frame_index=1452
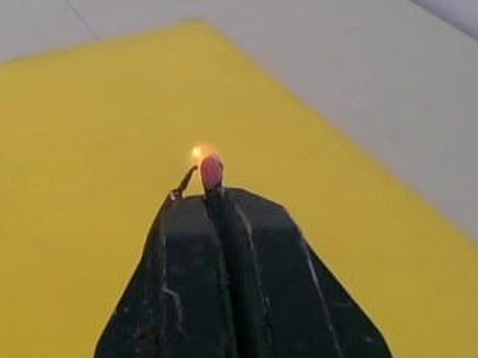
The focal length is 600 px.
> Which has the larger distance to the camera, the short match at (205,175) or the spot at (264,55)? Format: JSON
{"value": "spot at (264,55)"}
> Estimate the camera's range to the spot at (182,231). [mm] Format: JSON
{"value_mm": 77}
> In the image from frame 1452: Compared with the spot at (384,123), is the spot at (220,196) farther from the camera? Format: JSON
{"value": false}
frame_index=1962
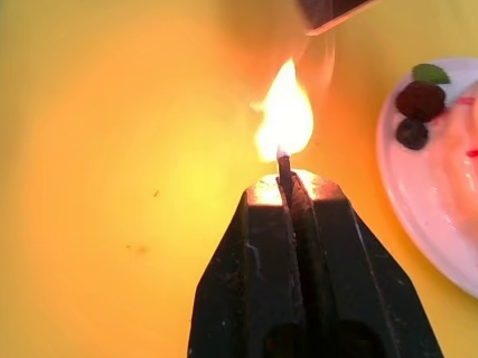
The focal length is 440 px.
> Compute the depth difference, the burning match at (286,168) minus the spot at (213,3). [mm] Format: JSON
{"value_mm": -105}
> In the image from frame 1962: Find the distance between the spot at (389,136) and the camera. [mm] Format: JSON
{"value_mm": 188}
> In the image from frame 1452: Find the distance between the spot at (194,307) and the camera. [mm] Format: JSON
{"value_mm": 66}
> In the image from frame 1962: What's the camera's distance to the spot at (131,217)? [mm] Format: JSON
{"value_mm": 167}
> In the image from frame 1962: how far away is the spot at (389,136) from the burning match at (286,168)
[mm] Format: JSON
{"value_mm": 105}
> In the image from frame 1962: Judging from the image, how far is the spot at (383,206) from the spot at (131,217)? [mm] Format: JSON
{"value_mm": 106}
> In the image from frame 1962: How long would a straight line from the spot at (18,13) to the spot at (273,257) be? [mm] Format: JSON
{"value_mm": 180}
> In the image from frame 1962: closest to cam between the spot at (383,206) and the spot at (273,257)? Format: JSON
{"value": "spot at (273,257)"}
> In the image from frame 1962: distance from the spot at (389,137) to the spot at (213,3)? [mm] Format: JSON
{"value_mm": 104}
